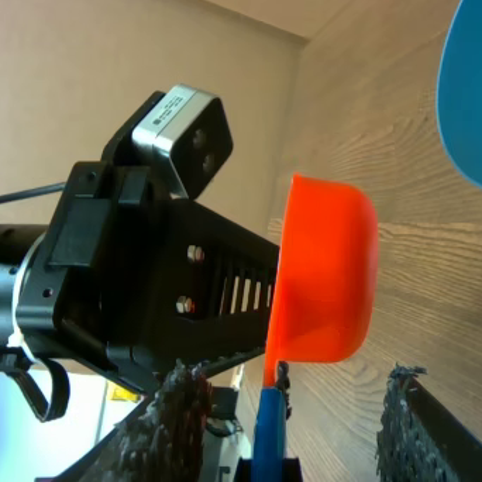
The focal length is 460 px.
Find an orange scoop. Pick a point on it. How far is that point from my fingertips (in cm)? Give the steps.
Where the fingertips would meet: pixel (299, 393), depth ≈ 9.5 cm
Orange scoop: pixel (330, 229), depth ≈ 13.7 cm
Ahead = object depth - fingertip depth = 13.7 - 9.5 = 4.2 cm
Right of the fingertips ≈ 0.9 cm
Down from the fingertips ≈ -3.4 cm
Total distance = sqrt(ahead^2 + right^2 + down^2) = sqrt(4.2^2 + 0.9^2 + (-3.4)^2) = 5.5 cm
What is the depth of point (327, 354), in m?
0.14
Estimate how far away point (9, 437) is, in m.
3.36
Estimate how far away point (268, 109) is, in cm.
99.2
